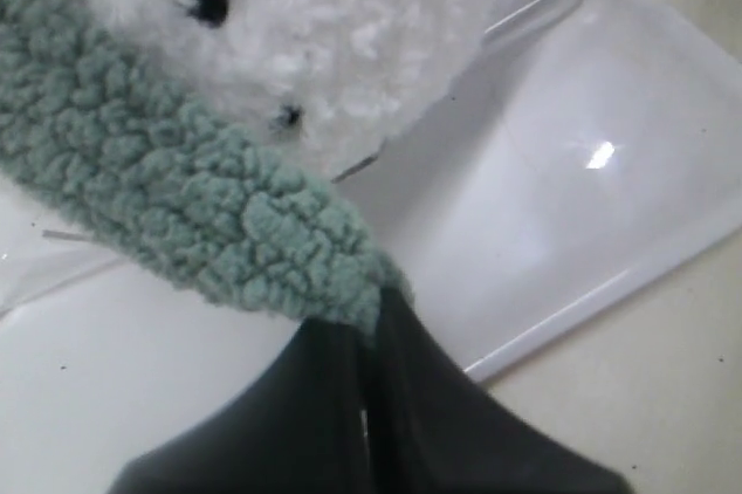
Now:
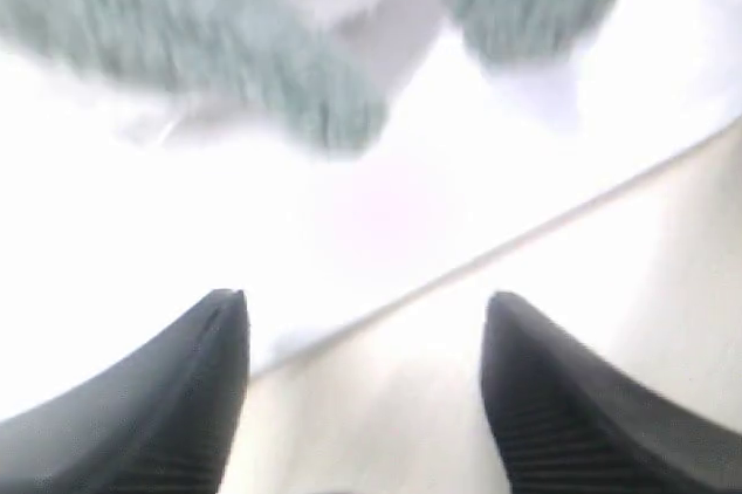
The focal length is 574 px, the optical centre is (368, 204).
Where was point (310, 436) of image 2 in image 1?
out of view
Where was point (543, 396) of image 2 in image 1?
on the gripper
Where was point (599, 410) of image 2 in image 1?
on the gripper
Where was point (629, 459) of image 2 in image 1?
on the gripper
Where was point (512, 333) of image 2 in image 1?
on the gripper
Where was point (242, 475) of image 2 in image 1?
out of view
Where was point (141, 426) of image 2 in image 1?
on the gripper
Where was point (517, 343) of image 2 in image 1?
on the gripper
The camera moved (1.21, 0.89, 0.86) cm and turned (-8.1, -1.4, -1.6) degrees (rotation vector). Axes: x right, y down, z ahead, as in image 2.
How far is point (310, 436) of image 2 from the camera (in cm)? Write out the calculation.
Same point in image 1: out of view, so can't triangulate
Depth ≈ 14.0 cm
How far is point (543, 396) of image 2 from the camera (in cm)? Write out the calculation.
Same point in image 1: it moves with the camera, so can't triangulate
Depth ≈ 8.7 cm
